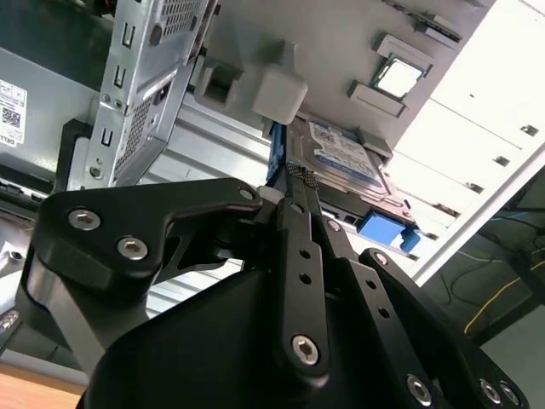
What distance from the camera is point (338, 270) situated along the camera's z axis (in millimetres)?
102

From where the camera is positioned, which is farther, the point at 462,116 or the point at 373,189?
the point at 462,116

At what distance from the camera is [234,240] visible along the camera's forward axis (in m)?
0.11

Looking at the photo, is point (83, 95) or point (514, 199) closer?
point (83, 95)

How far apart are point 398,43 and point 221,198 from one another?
0.28 meters

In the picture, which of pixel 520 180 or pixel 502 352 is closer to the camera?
pixel 520 180

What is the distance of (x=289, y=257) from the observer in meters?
0.09

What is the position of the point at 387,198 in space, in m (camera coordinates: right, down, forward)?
(0.086, -0.003, 0.248)

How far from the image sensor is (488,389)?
76 millimetres

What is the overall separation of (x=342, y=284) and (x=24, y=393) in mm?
1784

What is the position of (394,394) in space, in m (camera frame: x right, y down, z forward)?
(0.023, 0.035, 0.062)

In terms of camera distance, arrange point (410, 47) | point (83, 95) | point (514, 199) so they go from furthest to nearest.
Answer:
point (514, 199), point (410, 47), point (83, 95)

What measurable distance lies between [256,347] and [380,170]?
0.827 feet

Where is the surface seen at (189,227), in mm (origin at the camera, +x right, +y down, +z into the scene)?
(-23, 7, 95)

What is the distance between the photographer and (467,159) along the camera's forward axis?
1.244 feet

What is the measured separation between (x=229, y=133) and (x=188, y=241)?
0.29 meters

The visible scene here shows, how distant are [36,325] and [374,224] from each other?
20.1 centimetres

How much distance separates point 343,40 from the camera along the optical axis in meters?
0.31

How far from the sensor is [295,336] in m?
0.07

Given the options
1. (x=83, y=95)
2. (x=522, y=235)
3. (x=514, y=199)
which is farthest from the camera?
(x=522, y=235)

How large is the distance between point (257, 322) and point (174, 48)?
0.701 feet

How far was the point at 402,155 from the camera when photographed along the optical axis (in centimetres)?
37.8

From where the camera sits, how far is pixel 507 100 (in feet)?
1.12
